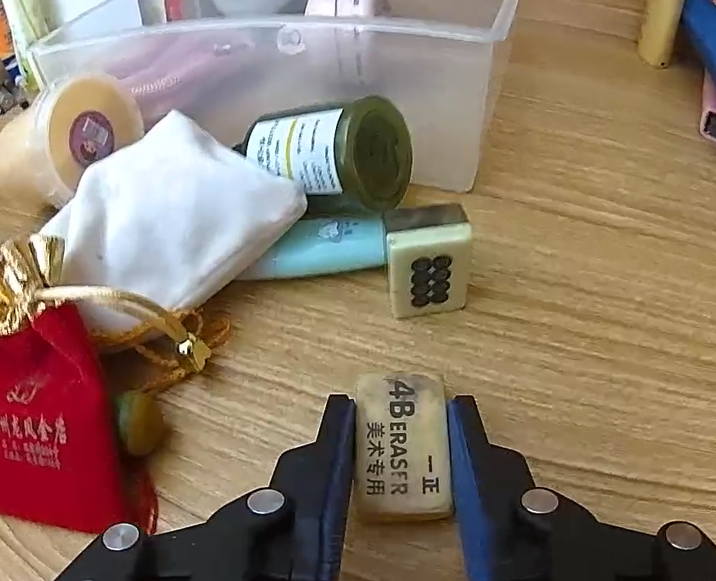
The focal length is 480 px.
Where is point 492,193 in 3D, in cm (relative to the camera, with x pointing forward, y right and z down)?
(19.2, 5.6, -4.1)

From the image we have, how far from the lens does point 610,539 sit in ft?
0.204

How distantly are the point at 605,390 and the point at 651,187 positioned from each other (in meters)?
0.116

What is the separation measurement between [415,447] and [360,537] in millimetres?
29

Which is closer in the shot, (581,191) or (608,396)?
(608,396)

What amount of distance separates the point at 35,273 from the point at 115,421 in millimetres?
50

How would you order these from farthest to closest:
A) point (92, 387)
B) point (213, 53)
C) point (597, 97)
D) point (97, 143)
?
point (597, 97) > point (97, 143) > point (213, 53) > point (92, 387)

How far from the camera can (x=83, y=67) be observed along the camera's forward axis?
20.1cm

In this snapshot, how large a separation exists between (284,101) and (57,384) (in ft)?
0.453

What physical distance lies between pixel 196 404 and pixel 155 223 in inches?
2.34

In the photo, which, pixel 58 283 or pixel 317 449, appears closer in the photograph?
pixel 317 449

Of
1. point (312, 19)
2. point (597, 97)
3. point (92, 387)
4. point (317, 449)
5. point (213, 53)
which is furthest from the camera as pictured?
point (597, 97)

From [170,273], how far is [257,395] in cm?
4.7

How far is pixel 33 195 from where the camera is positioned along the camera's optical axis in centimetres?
18.6

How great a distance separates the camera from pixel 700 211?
17.6cm

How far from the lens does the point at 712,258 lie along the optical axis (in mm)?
158

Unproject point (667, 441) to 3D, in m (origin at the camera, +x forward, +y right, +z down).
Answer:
(0.115, 0.091, 0.045)

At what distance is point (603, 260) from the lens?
0.163m

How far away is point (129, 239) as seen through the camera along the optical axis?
0.468ft

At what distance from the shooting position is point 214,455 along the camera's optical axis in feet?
0.425

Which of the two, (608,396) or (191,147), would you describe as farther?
(191,147)

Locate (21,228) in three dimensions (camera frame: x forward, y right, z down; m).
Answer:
(0.216, -0.189, -0.034)

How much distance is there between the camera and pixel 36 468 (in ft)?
0.365
